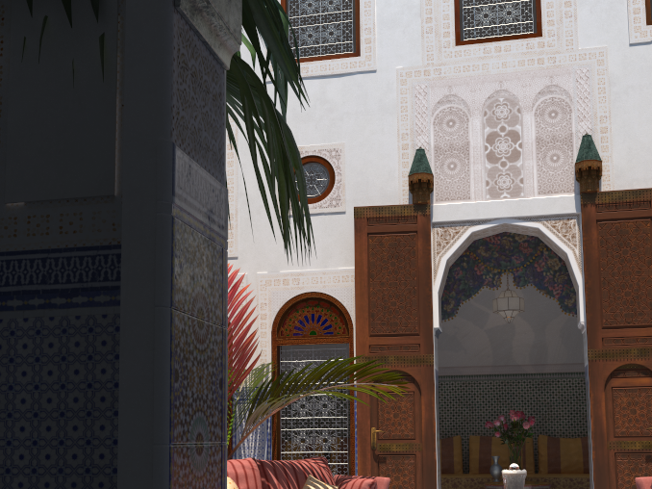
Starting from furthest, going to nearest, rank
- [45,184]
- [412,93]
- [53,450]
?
[412,93]
[45,184]
[53,450]

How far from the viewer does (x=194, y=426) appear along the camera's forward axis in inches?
58.3

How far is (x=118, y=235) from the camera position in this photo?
178cm

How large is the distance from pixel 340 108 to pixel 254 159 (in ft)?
16.2

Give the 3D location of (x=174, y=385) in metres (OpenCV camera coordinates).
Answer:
(-0.26, 0.24, 1.41)

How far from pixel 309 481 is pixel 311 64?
336cm

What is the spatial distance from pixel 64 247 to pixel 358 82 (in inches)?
205

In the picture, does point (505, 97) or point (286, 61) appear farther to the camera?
point (505, 97)

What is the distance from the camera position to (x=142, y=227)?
1454mm

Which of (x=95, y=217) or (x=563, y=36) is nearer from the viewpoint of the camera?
(x=95, y=217)

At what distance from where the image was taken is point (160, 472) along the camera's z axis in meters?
1.35

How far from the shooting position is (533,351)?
27.1ft

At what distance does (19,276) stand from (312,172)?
7431 mm

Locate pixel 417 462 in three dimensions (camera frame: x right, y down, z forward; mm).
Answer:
(665, 1573, 5955)

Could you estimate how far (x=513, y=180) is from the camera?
6329 mm

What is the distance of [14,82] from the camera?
6.26 ft

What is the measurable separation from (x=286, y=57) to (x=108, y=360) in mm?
1015

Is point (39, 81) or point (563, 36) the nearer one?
point (39, 81)

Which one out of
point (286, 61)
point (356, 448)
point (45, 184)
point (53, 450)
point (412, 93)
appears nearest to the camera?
point (53, 450)

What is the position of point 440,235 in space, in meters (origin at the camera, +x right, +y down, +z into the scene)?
(0.86, -0.06, 6.35)

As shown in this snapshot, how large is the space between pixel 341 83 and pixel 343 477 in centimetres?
314

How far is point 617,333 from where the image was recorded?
5.86m

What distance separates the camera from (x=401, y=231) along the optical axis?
635 cm
